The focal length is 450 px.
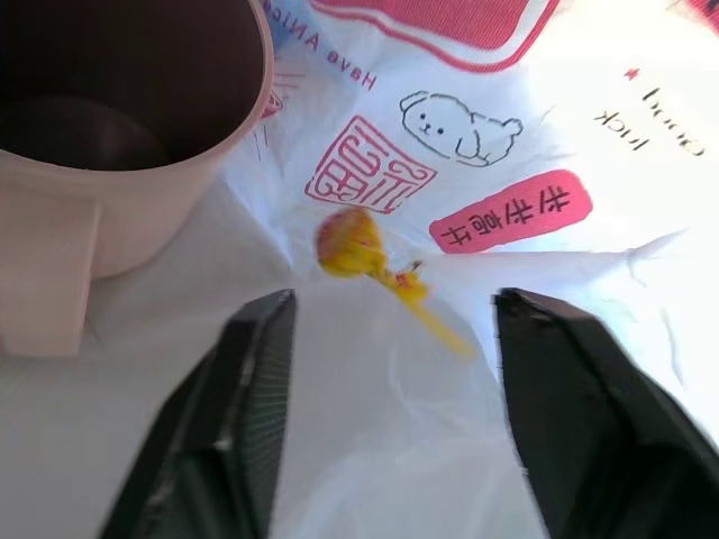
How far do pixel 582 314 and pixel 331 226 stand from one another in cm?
17.1

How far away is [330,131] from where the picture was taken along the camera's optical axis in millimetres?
213

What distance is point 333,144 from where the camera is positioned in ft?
0.712

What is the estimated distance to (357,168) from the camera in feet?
0.740

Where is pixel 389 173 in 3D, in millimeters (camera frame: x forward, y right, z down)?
(226, 18, -49)

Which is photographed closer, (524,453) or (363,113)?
(524,453)

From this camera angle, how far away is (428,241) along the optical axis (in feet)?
0.823

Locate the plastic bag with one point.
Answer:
(472, 146)

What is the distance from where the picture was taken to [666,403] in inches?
2.51

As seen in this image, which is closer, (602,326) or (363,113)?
(602,326)

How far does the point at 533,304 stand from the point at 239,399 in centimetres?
5.7

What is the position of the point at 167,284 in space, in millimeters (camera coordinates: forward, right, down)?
(190, -80, 7)

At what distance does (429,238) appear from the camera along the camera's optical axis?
25.0 cm

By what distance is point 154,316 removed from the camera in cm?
18.0

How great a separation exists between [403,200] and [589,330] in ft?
0.561

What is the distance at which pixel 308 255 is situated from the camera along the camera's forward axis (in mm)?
234
